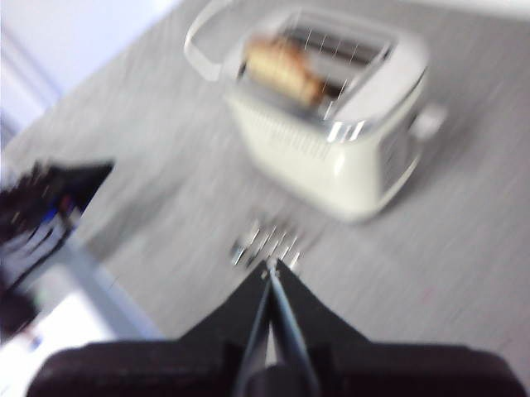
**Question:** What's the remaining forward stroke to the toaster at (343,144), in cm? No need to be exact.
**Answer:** around 28 centimeters

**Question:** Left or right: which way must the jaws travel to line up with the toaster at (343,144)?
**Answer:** right

